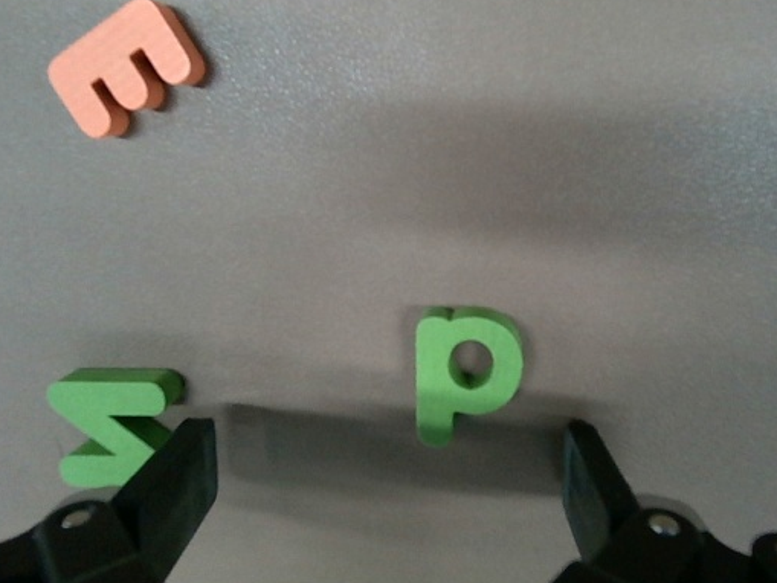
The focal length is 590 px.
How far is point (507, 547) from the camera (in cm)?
15.3
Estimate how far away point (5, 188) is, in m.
0.148
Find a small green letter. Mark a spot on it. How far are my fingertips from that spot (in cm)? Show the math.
Where the fingertips would meet: at (390, 451), depth ≈ 16.4 cm
Small green letter: at (448, 392), depth ≈ 13.9 cm
Ahead = object depth − fingertip depth = 13.9 − 16.4 = -2.5 cm
Right of the fingertips ≈ 1.5 cm
Down from the fingertips ≈ -2.3 cm
Distance = √(ahead² + right² + down²) = √((-2.5)² + 1.5² + (-2.3)²) = 3.7 cm
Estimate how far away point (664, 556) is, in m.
0.096
